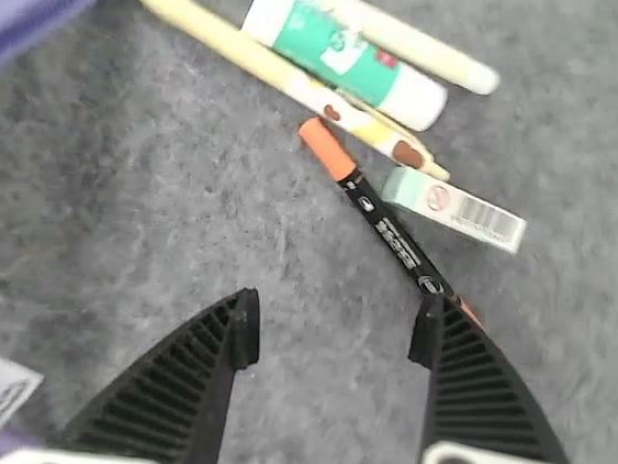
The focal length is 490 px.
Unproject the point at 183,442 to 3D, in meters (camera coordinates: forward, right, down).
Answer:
(0.078, -0.020, 0.033)

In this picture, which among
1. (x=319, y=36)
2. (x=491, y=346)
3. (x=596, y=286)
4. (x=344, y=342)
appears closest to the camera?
(x=491, y=346)

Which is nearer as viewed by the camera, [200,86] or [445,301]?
[445,301]

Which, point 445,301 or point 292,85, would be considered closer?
point 445,301

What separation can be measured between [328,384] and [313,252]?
57 mm

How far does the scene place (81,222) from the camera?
0.604ft

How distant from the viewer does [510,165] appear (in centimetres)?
23.0

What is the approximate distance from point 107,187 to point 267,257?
0.07m

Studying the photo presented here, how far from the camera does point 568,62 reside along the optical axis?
0.773 feet

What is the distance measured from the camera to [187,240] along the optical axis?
0.637 ft

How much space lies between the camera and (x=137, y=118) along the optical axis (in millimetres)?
187

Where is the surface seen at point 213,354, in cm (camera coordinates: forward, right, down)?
(10.0, -1.9, 2.5)

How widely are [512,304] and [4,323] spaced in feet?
0.69

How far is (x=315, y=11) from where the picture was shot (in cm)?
18.6

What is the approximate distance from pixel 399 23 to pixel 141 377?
0.18 meters

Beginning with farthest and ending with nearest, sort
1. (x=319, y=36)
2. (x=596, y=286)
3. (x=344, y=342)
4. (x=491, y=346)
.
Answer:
(x=596, y=286)
(x=344, y=342)
(x=319, y=36)
(x=491, y=346)

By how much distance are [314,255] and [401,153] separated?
0.06 m

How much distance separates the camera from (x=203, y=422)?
8.8cm

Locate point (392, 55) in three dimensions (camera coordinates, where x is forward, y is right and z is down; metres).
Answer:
(0.213, 0.036, -0.076)

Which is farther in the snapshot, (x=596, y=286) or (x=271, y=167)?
(x=596, y=286)

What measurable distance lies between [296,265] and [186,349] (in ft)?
0.36

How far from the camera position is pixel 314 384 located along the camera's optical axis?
0.21 m

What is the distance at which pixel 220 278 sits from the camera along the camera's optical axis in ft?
0.65
